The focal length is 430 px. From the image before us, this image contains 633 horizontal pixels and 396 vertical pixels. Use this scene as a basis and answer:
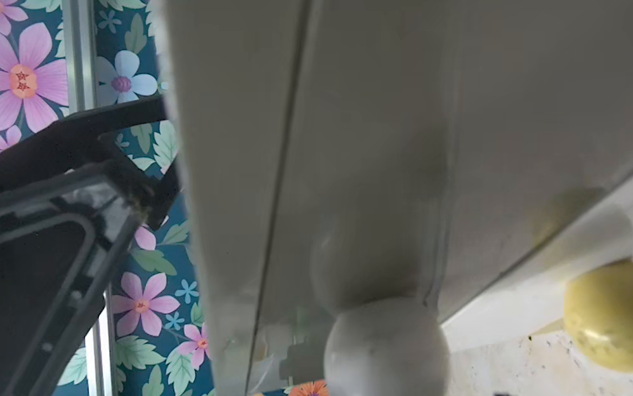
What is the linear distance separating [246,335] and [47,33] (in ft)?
2.197

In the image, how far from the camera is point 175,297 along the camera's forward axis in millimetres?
721

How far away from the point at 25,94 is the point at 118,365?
40.2cm

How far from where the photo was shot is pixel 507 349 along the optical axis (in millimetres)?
332

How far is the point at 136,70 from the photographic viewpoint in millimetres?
658

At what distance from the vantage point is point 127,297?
70.3 cm

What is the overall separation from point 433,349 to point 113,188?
0.255ft

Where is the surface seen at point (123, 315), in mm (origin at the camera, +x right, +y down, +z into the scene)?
(-294, 168, 706)

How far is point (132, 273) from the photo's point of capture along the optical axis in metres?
0.697

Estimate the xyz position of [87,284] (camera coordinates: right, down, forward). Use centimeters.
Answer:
(-5.2, 1.8, 10.5)

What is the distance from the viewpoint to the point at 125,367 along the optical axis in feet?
2.372

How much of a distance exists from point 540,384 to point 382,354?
271mm

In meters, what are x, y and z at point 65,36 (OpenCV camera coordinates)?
(-0.334, -0.205, 0.603)

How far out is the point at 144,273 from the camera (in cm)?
70.2

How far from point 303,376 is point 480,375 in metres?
0.271

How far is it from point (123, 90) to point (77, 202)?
0.624 metres

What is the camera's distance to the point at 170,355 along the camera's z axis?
2.419 feet

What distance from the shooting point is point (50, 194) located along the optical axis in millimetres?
98
